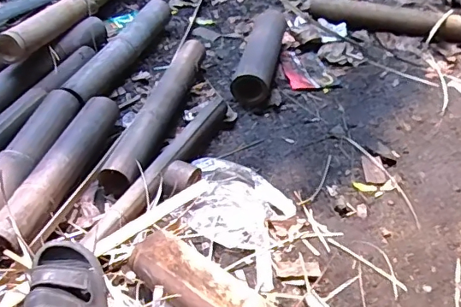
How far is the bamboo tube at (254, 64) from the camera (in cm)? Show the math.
Edges: (273, 8), (245, 106)
Actual span ≈ 25.3 cm
Span in the image = sqrt((273 - 245)^2 + (106 - 8)^2) = 102 px
Focal length ≈ 490 px
Depth = focal length * actual span / span in the image = 490 * 25.3 / 102 = 121.5 cm
